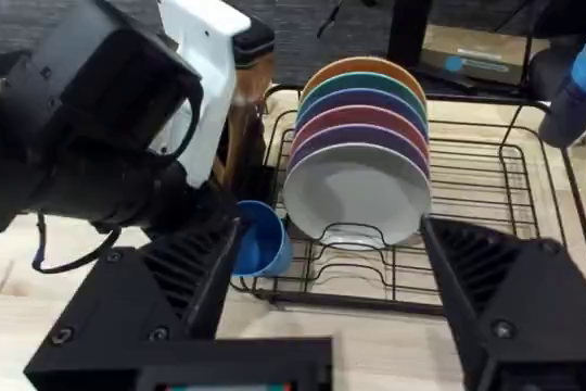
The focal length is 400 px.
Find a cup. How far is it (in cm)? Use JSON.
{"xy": [258, 239], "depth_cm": 45.6}
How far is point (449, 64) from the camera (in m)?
1.50
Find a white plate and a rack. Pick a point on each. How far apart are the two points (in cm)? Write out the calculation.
White plate: pixel (360, 190), depth ≈ 48.0 cm
Rack: pixel (484, 196), depth ≈ 58.2 cm
Gap in the image plane ≈ 19.0 cm
Depth gap = 58.2 - 48.0 = 10.2 cm
Distance = √(gap in the image plane² + depth gap²) = √(19.0² + 10.2²) = 21.6 cm
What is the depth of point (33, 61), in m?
0.21
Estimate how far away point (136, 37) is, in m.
0.21
